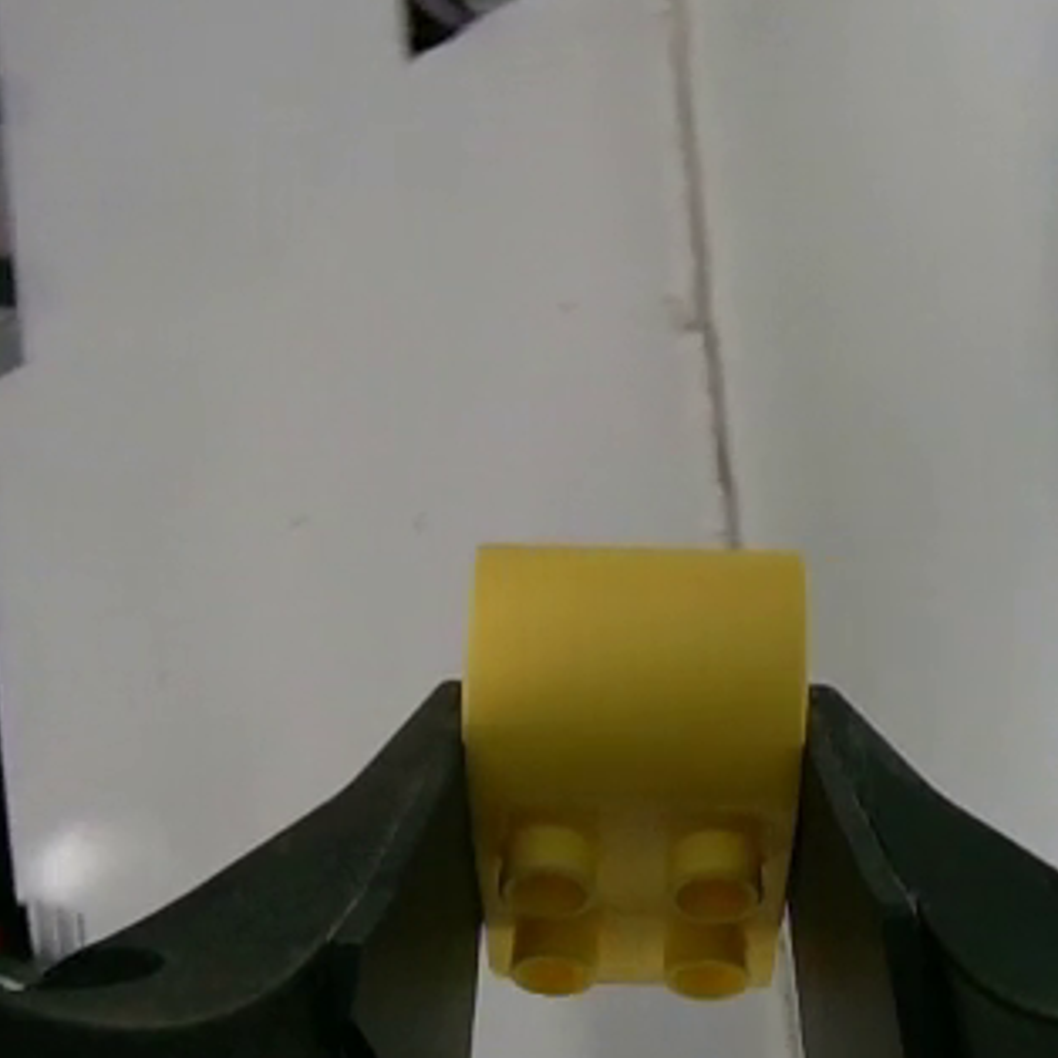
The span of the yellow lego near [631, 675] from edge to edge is 1.2 inches.
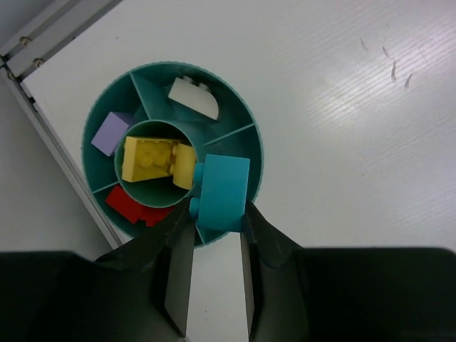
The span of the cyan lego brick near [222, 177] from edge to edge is 0.8 inches.
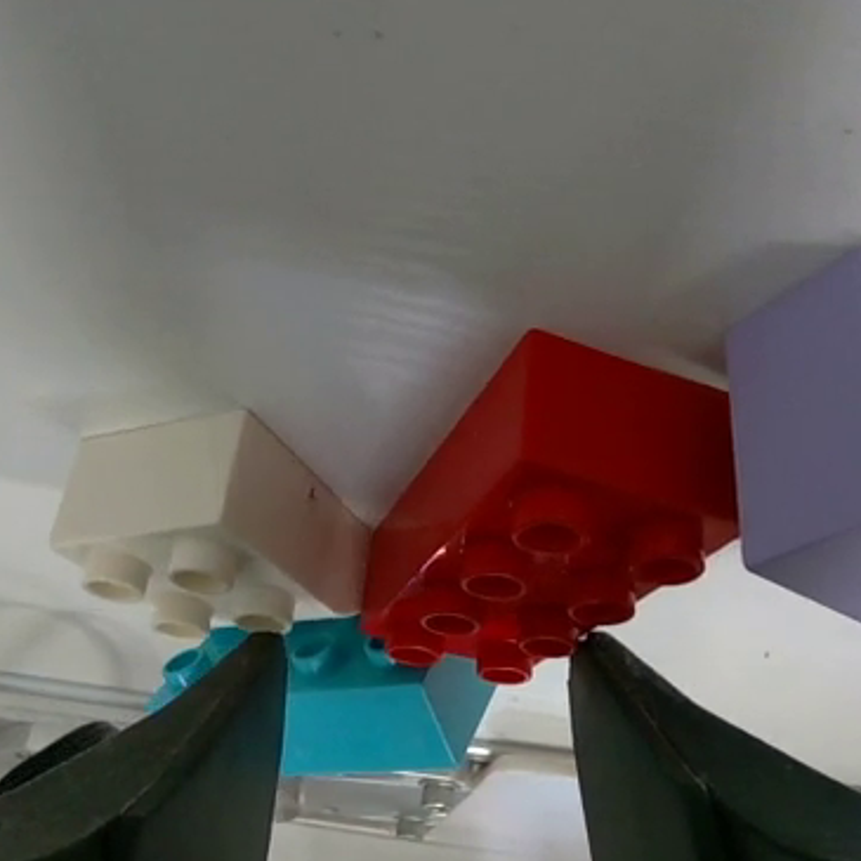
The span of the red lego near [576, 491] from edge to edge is 1.3 inches.
